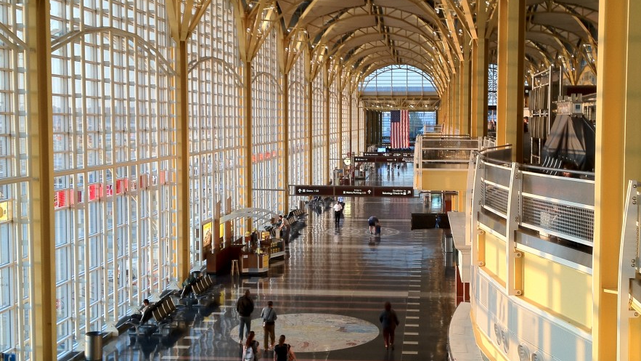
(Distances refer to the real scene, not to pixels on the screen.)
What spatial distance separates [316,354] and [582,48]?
49.6m

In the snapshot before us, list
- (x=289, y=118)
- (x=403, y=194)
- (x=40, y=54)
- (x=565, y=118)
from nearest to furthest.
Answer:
(x=565, y=118) → (x=40, y=54) → (x=403, y=194) → (x=289, y=118)

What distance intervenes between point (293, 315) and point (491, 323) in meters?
15.8

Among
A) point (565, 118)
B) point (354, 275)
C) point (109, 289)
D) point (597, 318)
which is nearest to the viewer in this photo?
point (597, 318)

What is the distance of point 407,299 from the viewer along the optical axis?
2834 cm

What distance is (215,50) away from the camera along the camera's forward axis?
3714cm

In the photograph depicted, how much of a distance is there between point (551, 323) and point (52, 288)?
14395 millimetres

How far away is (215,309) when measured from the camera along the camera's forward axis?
27186 millimetres

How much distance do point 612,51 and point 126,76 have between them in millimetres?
20605

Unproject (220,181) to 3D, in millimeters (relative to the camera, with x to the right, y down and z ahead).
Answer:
(-4787, 72, 38412)

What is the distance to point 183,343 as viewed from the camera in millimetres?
22691

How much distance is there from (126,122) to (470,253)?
16.0m

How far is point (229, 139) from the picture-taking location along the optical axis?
39773 mm

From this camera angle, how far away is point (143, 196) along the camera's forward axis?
28.0m

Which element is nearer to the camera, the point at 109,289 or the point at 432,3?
the point at 109,289

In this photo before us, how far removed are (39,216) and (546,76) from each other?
12.7 meters

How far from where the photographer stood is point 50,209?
19.5 meters

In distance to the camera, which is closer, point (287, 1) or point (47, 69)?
point (47, 69)

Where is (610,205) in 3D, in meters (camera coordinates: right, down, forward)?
(2.66, 0.23, 7.21)

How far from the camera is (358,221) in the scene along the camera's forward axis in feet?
173

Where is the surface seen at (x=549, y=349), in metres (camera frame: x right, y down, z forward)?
(2.48, 1.82, 8.53)

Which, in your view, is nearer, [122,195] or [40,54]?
[40,54]

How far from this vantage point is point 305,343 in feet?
73.7
